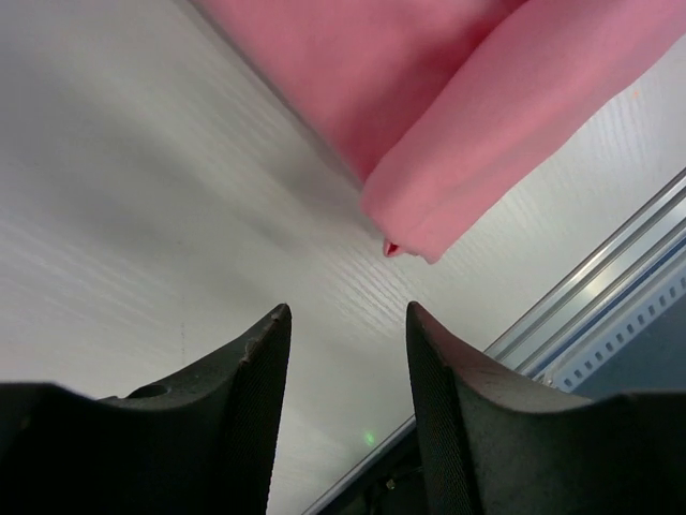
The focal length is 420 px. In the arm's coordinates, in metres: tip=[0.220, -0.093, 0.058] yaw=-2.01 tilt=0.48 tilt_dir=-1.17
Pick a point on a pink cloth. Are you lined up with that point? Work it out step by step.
Pink cloth: at (444, 99)
Where the gripper would land: (306, 244)
Gap right in the image: about 0.049 m
Gap up in the image: about 0.065 m
Image right, in the arm's axes = (cos(yaw), sin(yaw)) = (cos(-2.01), sin(-2.01)) = (-0.425, -0.905)
Image up, in the arm's axes = (-sin(yaw), cos(yaw)) = (0.905, -0.425)
Move = gap right * image right + gap up * image up = 0.049 * (-0.425, -0.905) + 0.065 * (0.905, -0.425) = (0.038, -0.072) m
Goal = tip + move = (0.220, -0.093) + (0.038, -0.072) = (0.258, -0.165) m
Distance to move = sqrt(0.038^2 + (-0.072)^2) = 0.081 m
Lined up (within 0.02 m)? 0.081 >= 0.02, so no
